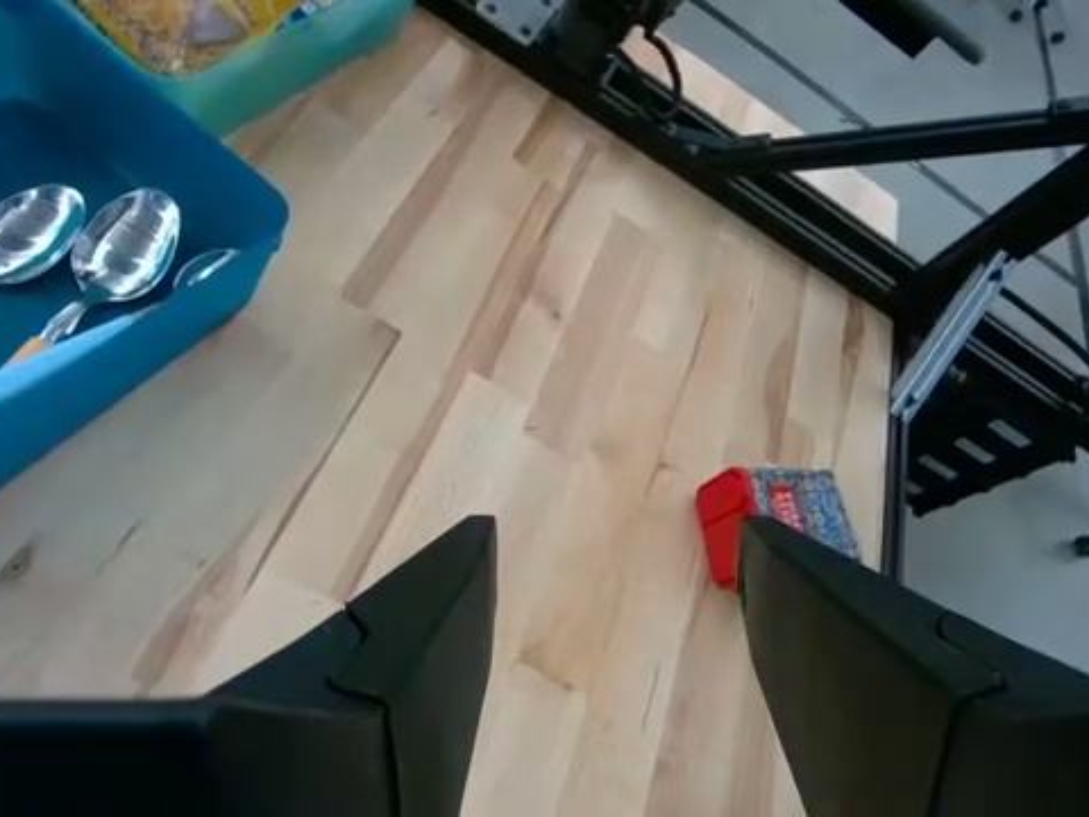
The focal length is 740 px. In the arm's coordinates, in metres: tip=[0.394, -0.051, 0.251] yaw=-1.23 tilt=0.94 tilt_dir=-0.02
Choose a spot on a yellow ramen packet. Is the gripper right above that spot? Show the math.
Yellow ramen packet: at (178, 35)
Spot straight below the gripper: (317, 728)
Offset right in the picture ~ -0.129 m
Offset up in the picture ~ 0.316 m
Picture right, in the arm's axes = (cos(yaw), sin(yaw)) = (cos(-1.23), sin(-1.23)) = (0.334, -0.942)
Picture up, in the arm's axes = (-sin(yaw), cos(yaw)) = (0.942, 0.334)
Move = offset right * picture right + offset up * picture up = -0.129 * (0.334, -0.942) + 0.316 * (0.942, 0.334) = (0.255, 0.227) m
New position = tip + move = (0.394, -0.051) + (0.255, 0.227) = (0.649, 0.176) m
Length of the move = sqrt(0.255**2 + 0.227**2) = 0.341 m
Lined up (within 0.02 m)? 0.341 >= 0.02, so no
